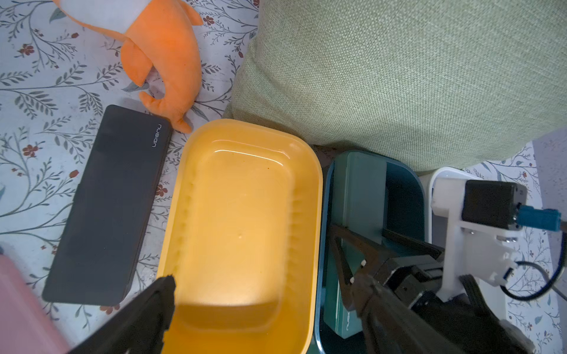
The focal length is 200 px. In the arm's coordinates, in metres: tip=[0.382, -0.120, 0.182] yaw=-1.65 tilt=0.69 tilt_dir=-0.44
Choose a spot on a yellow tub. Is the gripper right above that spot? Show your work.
Yellow tub: pixel (313, 214)
Spot straight below the gripper: (232, 240)
Offset right in the picture ≈ 0.089 m
Offset up in the picture ≈ 0.030 m
Picture right, in the arm's axes = (cos(yaw), sin(yaw)) = (cos(-1.65), sin(-1.65)) = (-0.079, -0.997)
Picture up, in the arm's axes = (-sin(yaw), cos(yaw)) = (0.997, -0.079)
Move = offset right × picture right + offset up × picture up = 0.089 × (-0.079, -0.997) + 0.030 × (0.997, -0.079) = (0.023, -0.091) m
Goal = tip + move = (0.382, -0.120) + (0.023, -0.091) = (0.405, -0.211) m
Length of the move = √(0.023² + (-0.091)²) = 0.094 m
Lined up (within 0.02 m)? 0.094 ≥ 0.02, so no
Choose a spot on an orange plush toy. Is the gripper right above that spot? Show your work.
Orange plush toy: pixel (165, 55)
Spot straight below the gripper: (232, 240)
Offset right in the picture ≈ -0.084 m
Offset up in the picture ≈ 0.196 m
Picture right, in the arm's axes = (cos(yaw), sin(yaw)) = (cos(-1.65), sin(-1.65)) = (-0.079, -0.997)
Picture up, in the arm's axes = (-sin(yaw), cos(yaw)) = (0.997, -0.079)
Move = offset right × picture right + offset up × picture up = -0.084 × (-0.079, -0.997) + 0.196 × (0.997, -0.079) = (0.202, 0.068) m
Goal = tip + move = (0.382, -0.120) + (0.202, 0.068) = (0.584, -0.052) m
Length of the move = √(0.202² + 0.068²) = 0.213 m
Lined up (within 0.02 m)? 0.213 ≥ 0.02, so no
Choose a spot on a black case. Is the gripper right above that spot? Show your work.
Black case: pixel (107, 208)
Spot straight below the gripper: (232, 240)
Offset right in the picture ≈ -0.137 m
Offset up in the picture ≈ 0.038 m
Picture right, in the arm's axes = (cos(yaw), sin(yaw)) = (cos(-1.65), sin(-1.65)) = (-0.079, -0.997)
Picture up, in the arm's axes = (-sin(yaw), cos(yaw)) = (0.997, -0.079)
Move = offset right × picture right + offset up × picture up = -0.137 × (-0.079, -0.997) + 0.038 × (0.997, -0.079) = (0.049, 0.134) m
Goal = tip + move = (0.382, -0.120) + (0.049, 0.134) = (0.431, 0.014) m
Length of the move = √(0.049² + 0.134²) = 0.143 m
Lined up (within 0.02 m)? 0.143 ≥ 0.02, so no
